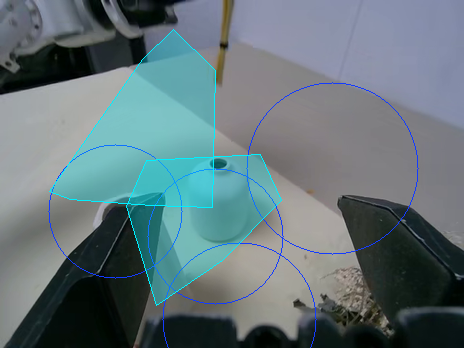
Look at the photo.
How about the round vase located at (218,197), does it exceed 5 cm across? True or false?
true
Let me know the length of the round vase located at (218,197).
10.4 cm
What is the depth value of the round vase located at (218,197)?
30.8 cm
